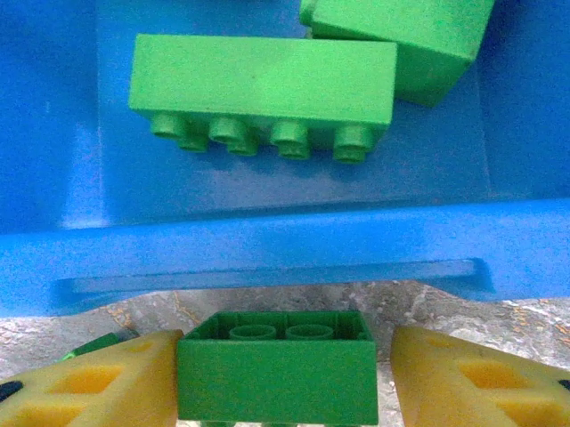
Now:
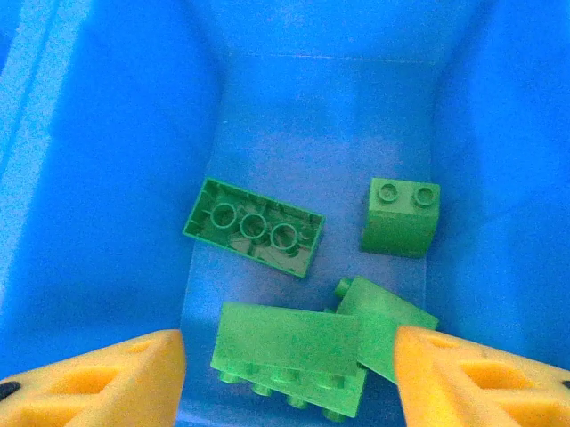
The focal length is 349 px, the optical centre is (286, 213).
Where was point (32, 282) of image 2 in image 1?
out of view
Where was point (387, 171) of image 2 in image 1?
out of view
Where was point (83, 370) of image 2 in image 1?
on the gripper
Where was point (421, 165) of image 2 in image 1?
out of view
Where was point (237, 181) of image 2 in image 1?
out of view
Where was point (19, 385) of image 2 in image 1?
on the gripper
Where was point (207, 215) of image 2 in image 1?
out of view
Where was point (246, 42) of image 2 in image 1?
out of view
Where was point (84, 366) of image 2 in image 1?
on the gripper
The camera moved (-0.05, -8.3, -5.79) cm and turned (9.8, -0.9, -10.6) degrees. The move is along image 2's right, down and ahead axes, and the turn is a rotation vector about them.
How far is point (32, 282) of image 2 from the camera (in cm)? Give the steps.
Match in image 1: out of view, so can't triangulate
Depth by eye ≈ 9.1 cm
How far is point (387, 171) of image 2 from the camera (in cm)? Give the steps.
Match in image 1: out of view, so can't triangulate
Depth by eye ≈ 19.0 cm
